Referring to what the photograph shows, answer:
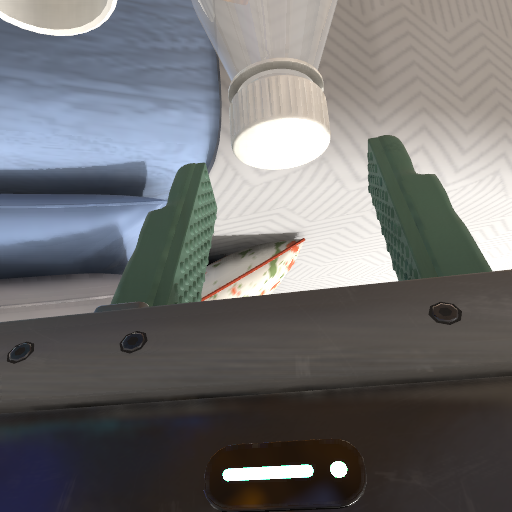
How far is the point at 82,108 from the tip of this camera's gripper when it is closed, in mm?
386

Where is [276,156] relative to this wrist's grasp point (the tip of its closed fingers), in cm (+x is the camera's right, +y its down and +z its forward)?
(-0.4, -0.7, 0.0)

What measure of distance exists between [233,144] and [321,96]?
3.3cm

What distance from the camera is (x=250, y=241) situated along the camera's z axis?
0.778m

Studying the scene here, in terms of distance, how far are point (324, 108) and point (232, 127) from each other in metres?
0.031

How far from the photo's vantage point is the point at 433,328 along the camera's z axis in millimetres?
67

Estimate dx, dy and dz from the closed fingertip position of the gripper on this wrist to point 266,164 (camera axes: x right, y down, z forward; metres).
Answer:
(-0.008, -0.005, 0.005)

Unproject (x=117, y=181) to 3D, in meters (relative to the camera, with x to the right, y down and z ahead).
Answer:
(-0.163, -0.088, 0.533)

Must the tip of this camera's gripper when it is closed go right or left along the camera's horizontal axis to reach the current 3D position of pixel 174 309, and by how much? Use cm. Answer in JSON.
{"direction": "left", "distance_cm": 2.6}

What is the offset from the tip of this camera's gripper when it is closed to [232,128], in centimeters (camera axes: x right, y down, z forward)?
(-1.9, -1.4, -1.0)

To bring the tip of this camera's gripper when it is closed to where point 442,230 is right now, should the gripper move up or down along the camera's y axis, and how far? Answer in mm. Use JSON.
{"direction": "down", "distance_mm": 23}

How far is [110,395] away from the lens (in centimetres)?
6.8

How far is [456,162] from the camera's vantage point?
24.87 inches

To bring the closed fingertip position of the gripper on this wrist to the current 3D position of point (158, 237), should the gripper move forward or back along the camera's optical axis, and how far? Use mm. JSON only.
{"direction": "back", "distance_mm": 37}

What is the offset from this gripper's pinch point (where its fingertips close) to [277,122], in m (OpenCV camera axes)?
(-0.005, -0.013, -0.020)

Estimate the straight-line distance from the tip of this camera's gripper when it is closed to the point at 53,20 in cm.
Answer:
15.5

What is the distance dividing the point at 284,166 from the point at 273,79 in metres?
0.034

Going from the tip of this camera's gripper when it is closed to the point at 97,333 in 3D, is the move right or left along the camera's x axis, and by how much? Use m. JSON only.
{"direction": "left", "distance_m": 0.039}

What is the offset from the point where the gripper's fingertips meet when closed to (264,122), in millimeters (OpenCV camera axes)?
(-9, -13, -21)

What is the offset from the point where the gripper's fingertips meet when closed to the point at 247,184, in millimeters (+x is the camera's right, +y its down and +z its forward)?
(-22, -61, 409)
